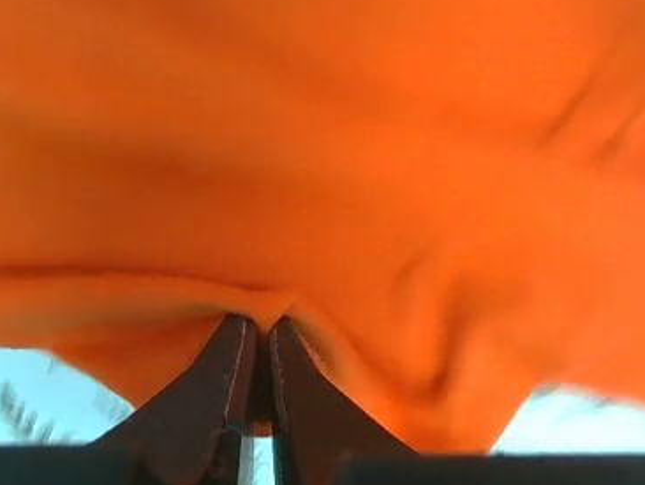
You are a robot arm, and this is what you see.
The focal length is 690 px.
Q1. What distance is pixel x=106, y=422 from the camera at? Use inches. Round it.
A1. 8 inches

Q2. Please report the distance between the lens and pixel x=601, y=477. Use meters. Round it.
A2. 0.03 meters

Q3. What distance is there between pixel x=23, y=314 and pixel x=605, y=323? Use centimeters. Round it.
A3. 16 centimeters

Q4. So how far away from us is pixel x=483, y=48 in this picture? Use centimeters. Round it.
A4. 17 centimeters

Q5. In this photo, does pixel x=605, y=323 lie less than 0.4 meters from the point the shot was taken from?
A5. Yes

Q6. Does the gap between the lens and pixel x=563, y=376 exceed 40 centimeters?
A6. No

